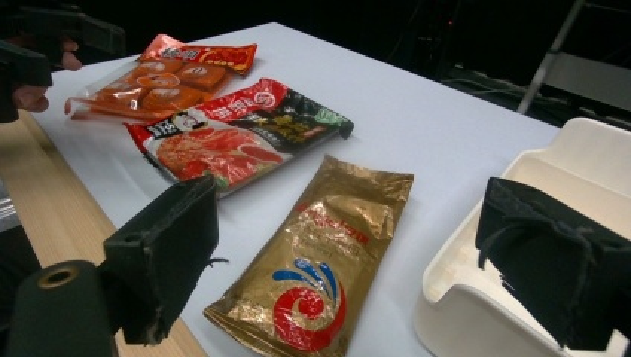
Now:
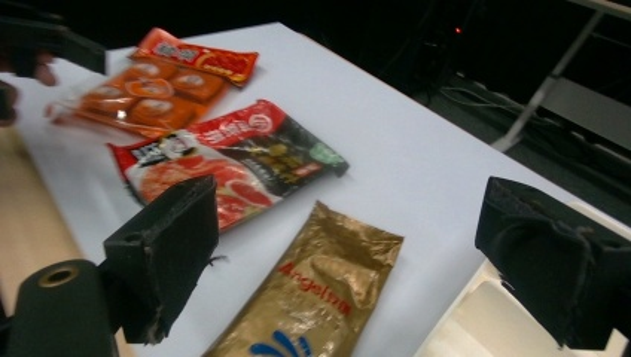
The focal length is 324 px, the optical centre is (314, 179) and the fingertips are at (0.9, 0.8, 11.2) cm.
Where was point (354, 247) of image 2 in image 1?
[366, 189]
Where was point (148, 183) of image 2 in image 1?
[164, 151]
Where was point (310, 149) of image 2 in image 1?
[314, 115]
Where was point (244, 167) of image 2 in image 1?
[253, 133]
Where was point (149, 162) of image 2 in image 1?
[164, 135]
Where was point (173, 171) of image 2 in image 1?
[186, 141]
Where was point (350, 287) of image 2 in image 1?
[366, 221]
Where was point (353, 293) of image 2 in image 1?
[369, 226]
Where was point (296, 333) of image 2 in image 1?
[318, 259]
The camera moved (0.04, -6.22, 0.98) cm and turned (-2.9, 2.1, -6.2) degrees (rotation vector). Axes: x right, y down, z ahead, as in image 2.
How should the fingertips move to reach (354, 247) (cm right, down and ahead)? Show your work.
Same point in image 1: (366, 189)
Lens distortion: small
Corrected for the turn = (366, 189) rotated by (2.9, -2.1, 6.2) degrees = (353, 178)
Disparity in y = 178 - 247 = -69 px
Pixels from centre = 178 - 179 = -1 px
Depth = (focal length * move down - pixels from centre * move ahead) / disparity = (324 * (-6.22) - (-1) * 0.98) / (-69) = (-2015.28 - (-0.98)) / (-69) = -2014.3 / (-69) = 29.2 cm
Right of the camera = (x - centre x) * depth / focal length = (354 - 314) * 29.2 / 324 = 3.6 cm
Down from the camera = (y - centre y) * depth / focal length = (247 - 179) * 29.2 / 324 = 6.1 cm
Offset = (right, down, depth) - fingertips = (3.6, 6.1, 29.2) - (0.9, 0.8, 11.2) = (2.7, 5.3, 18.0) cm
Between the fingers? no
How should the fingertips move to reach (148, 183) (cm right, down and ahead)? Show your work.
Same point in image 1: (164, 151)
Lens distortion: small
Corrected for the turn = (164, 151) rotated by (2.9, -2.1, 6.2) degrees = (153, 117)
Disparity in y = 117 - 183 = -66 px
Pixels from centre = 117 - 179 = -62 px
Depth = (focal length * move down - pixels from centre * move ahead) / disparity = (324 * (-6.22) - (-62) * 0.98) / (-66) = (-2015.28 - (-60.76)) / (-66) = -1954.52 / (-66) = 29.6 cm
Right of the camera = (x - centre x) * depth / focal length = (148 - 314) * 29.6 / 324 = -15.2 cm
Down from the camera = (y - centre y) * depth / focal length = (183 - 179) * 29.6 / 324 = 0.4 cm
Offset = (right, down, depth) - fingertips = (-15.2, 0.4, 29.6) - (0.9, 0.8, 11.2) = (-16.1, -0.4, 18.4) cm
Between the fingers? no
